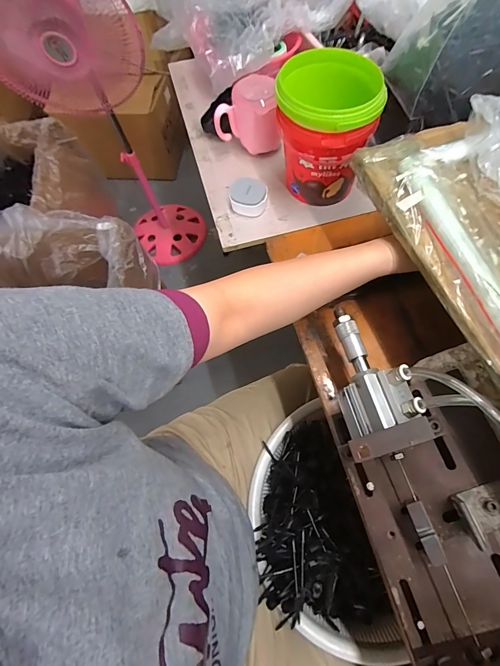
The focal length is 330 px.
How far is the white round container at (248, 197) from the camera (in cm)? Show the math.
Edge pixels: (248, 177), (248, 217)
Real size ≈ 6.1 cm
Size in the image = 217 - 177 = 40 px
Depth = focal length * real size / size in the image = 330 * 6.1 / 40 = 50.3 cm
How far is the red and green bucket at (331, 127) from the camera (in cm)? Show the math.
Edge pixels: (330, 48), (330, 205)
Real size ≈ 22.4 cm
Size in the image = 205 - 48 = 157 px
Depth = focal length * real size / size in the image = 330 * 22.4 / 157 = 47.1 cm
